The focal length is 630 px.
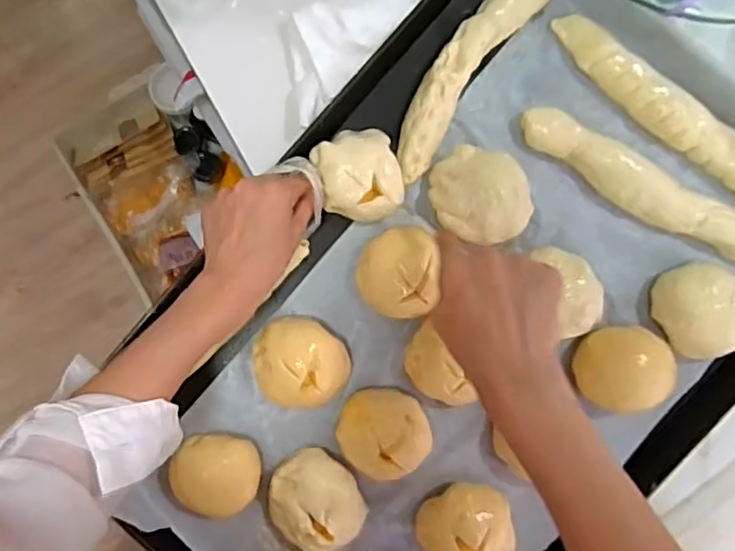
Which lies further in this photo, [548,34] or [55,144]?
[55,144]

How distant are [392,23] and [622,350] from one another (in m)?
0.324

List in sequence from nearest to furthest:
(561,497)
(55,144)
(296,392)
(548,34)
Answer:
(561,497) < (296,392) < (548,34) < (55,144)

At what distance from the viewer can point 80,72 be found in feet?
4.341

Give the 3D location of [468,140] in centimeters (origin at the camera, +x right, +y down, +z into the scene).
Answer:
(8.2, -11.4, 55.2)

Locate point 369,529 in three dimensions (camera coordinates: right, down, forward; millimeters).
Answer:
(0, 222, 550)

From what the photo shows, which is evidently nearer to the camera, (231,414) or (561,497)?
(561,497)

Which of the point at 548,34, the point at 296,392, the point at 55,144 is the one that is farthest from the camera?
the point at 55,144

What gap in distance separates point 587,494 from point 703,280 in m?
0.256

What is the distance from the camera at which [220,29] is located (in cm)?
54.2

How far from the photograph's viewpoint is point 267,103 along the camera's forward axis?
54.6cm

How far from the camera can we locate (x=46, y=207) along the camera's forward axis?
1.301 metres

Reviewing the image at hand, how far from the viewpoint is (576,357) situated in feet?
1.788

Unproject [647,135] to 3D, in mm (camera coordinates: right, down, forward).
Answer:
(227, -117, 565)

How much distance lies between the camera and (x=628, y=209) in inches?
21.98

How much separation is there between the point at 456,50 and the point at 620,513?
14.22 inches

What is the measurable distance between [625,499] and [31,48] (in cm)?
144.7

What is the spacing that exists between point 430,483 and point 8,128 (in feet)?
4.049

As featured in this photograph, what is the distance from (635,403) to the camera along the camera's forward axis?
0.540m

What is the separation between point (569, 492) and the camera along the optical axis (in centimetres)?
36.4

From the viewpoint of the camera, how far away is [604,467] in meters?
0.365

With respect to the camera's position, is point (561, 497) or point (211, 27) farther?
point (211, 27)

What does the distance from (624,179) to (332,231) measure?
0.788 ft
